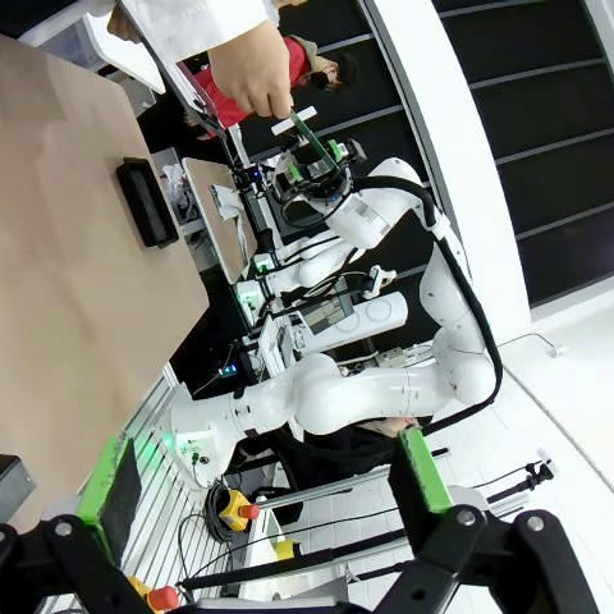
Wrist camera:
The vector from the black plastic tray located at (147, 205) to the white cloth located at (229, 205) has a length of 1.700 meters.
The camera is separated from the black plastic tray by 0.904 meters.
